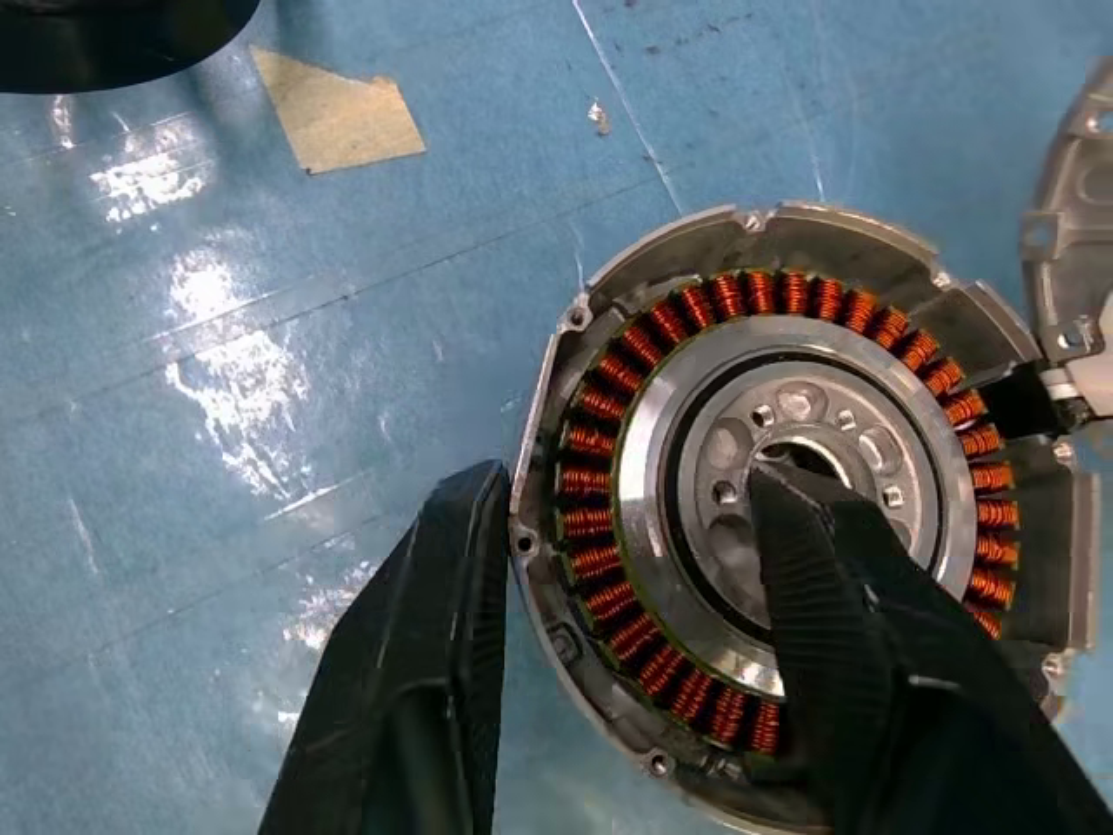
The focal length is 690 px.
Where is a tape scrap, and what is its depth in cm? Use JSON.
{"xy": [339, 106], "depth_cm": 13.8}
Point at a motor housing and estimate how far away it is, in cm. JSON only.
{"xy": [696, 340], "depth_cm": 10.4}
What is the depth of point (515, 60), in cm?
15.0
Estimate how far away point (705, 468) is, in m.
0.101
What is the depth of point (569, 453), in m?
0.103
